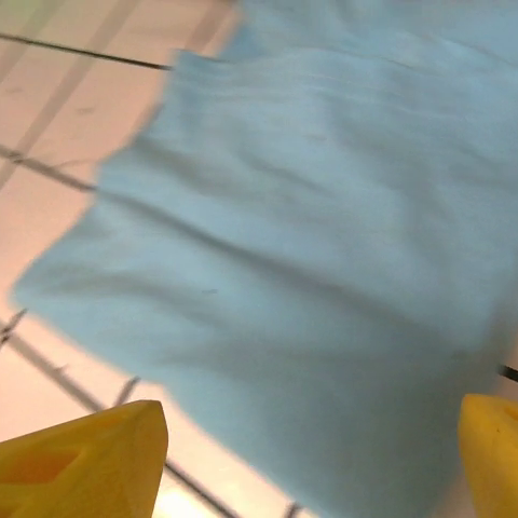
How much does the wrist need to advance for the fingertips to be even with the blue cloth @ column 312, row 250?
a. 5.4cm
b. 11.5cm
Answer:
b
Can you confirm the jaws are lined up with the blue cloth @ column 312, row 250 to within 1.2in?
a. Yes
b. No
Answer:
a
